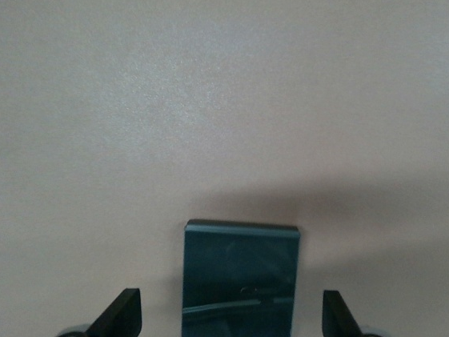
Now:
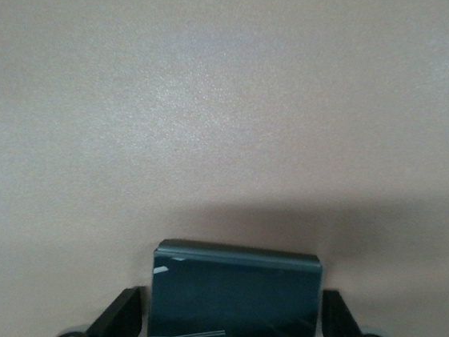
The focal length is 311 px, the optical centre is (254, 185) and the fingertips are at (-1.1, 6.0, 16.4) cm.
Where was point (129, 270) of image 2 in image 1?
[165, 242]
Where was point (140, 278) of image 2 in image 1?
[174, 248]
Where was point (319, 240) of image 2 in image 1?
[299, 215]
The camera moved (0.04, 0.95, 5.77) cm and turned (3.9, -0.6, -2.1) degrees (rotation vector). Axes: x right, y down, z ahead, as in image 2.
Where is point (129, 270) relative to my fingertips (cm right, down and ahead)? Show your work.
Same point in image 1: (165, 242)
Lens distortion: small
Without the rotation = (165, 242) rotated by (-3.9, 0.6, 2.1) degrees = (165, 261)
Parallax in x = 165 - 129 = 36 px
Pixels from centre = 165 - 254 = -89 px
Depth = (focal length * move right - pixels from centre * move ahead) / parallax = (311 * 0.04 - (-89) * 5.77) / 36 = (12.44 - (-513.53)) / 36 = 525.97 / 36 = 14.6 cm
Right of the camera = (x - centre x) * depth / focal length = (129 - 254) * 14.6 / 311 = -5.9 cm
Down from the camera = (y - centre y) * depth / focal length = (270 - 185) * 14.6 / 311 = 4.0 cm
Offset = (right, down, depth) - fingertips = (-5.9, 4.0, 14.6) - (-1.1, 6.0, 16.4) = (-4.8, -2.0, -1.8) cm
Between the fingers? no
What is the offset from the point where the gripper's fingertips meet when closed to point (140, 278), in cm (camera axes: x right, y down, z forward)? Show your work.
Same point in image 1: (174, 248)
Lens distortion: small
Without the rotation = (174, 248) rotated by (-3.9, 0.6, 2.1) degrees = (174, 267)
Parallax in x = 174 - 140 = 34 px
Pixels from centre = 174 - 254 = -80 px
Depth = (focal length * move right - pixels from centre * move ahead) / parallax = (311 * 0.04 - (-80) * 5.77) / 34 = (12.44 - (-461.6)) / 34 = 474.04 / 34 = 13.9 cm
Right of the camera = (x - centre x) * depth / focal length = (140 - 254) * 13.9 / 311 = -5.1 cm
Down from the camera = (y - centre y) * depth / focal length = (278 - 185) * 13.9 / 311 = 4.2 cm
Offset = (right, down, depth) - fingertips = (-5.1, 4.2, 13.9) - (-1.1, 6.0, 16.4) = (-4.0, -1.8, -2.5) cm
Between the fingers? no
